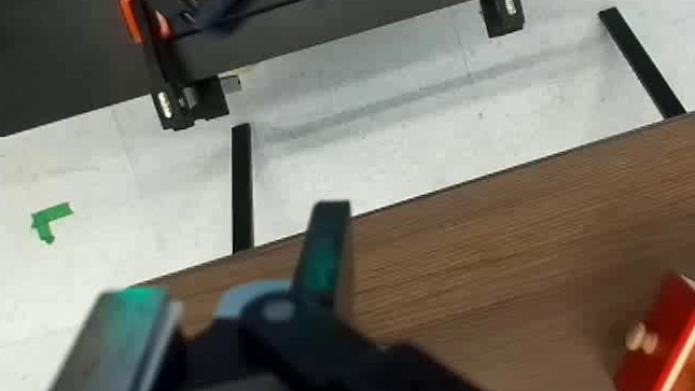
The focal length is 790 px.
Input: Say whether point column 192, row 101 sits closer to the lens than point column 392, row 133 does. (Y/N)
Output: Y
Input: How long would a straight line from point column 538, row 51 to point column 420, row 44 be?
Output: 0.21 m
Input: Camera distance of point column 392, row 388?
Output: 0.09 m
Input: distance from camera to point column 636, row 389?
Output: 0.63 m
